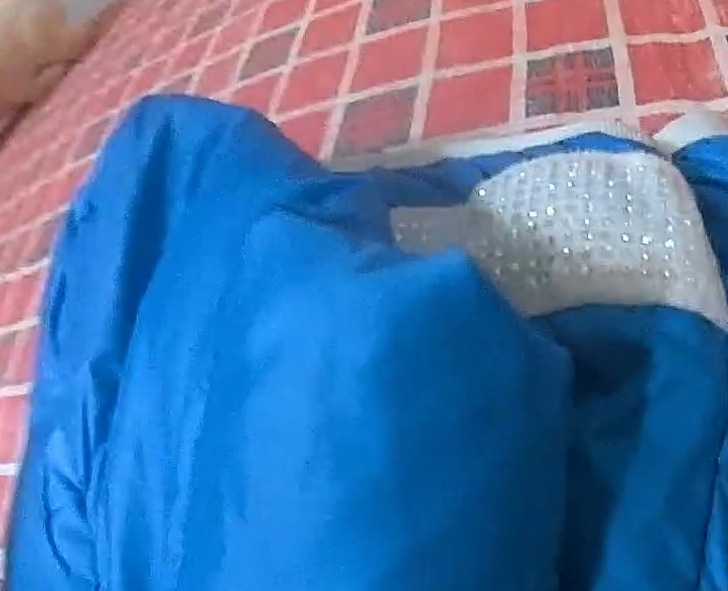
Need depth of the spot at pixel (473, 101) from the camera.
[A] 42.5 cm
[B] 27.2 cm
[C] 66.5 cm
[B]
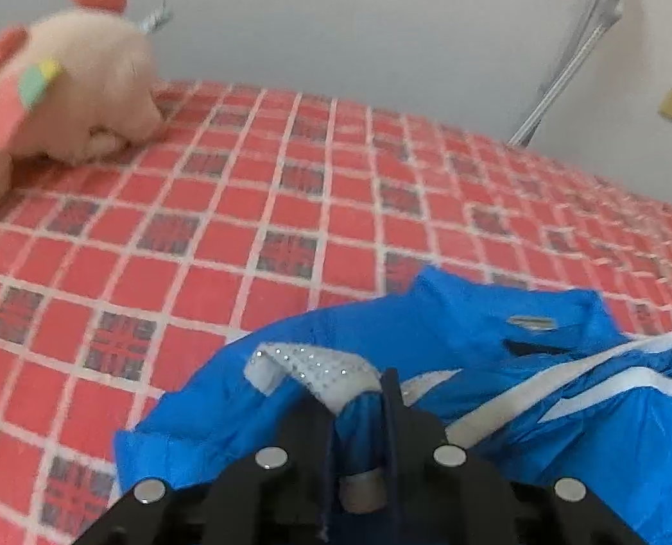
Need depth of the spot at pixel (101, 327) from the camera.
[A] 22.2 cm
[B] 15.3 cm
[A]
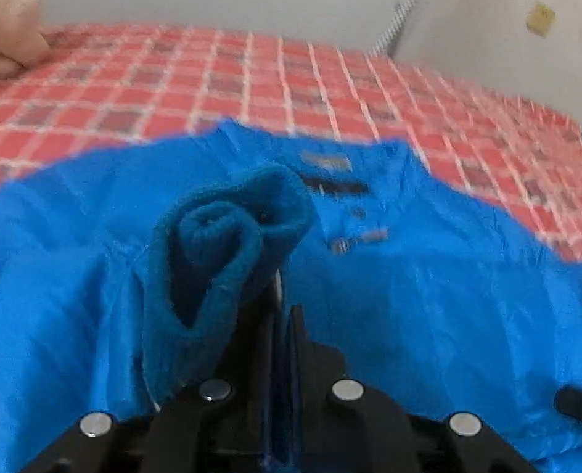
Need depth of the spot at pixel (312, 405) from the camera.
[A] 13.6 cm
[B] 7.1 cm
[B]
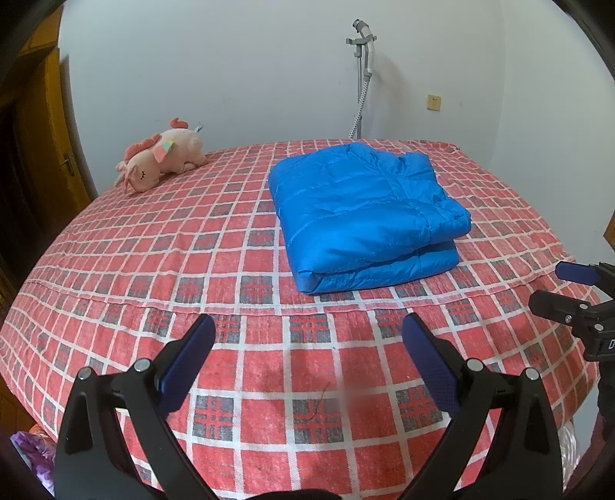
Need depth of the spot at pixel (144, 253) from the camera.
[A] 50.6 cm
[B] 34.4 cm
[B]
